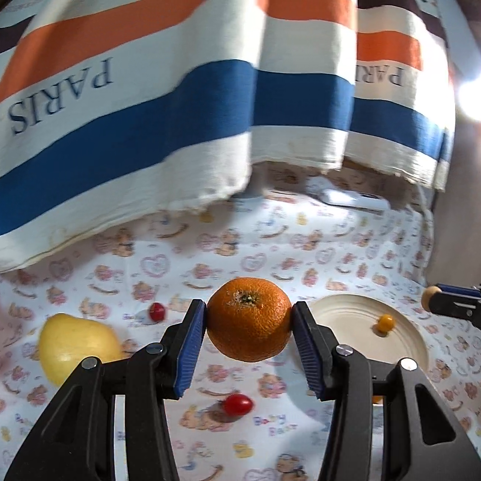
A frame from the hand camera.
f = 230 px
Operator: Determine the 3D coordinates of the smooth pale-yellow pear in the camera frame, defined as x right, y down, z forward, and express them in cm.
Robot: -13.6, 7.7, 13.2
Operator: where is the pebbly-skinned round orange mandarin relative to the camera? answer as x, y, z in cm, using x right, y down, z forward.
Robot: 0.1, 3.5, 10.5
